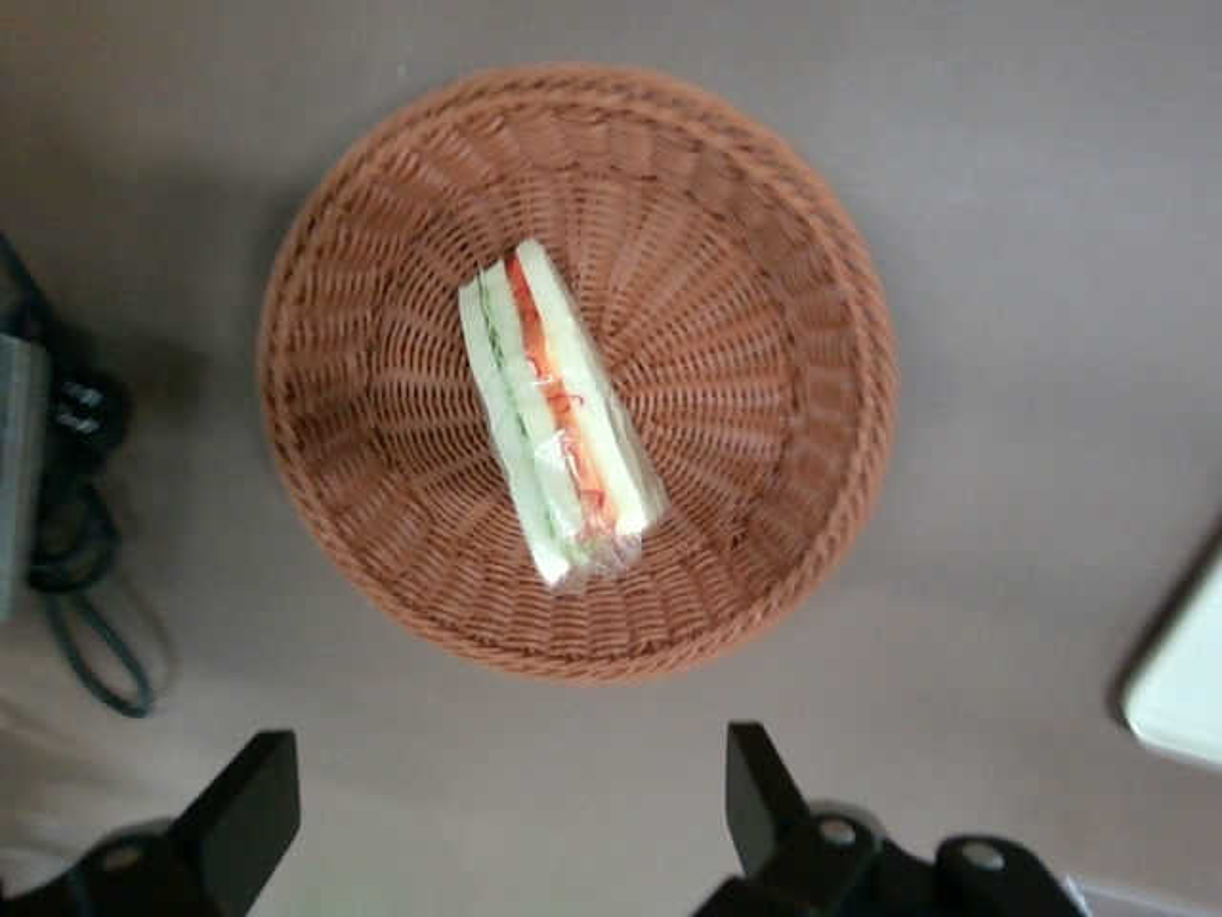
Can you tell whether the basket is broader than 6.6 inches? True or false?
True

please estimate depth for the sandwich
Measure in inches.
About 11.4 inches

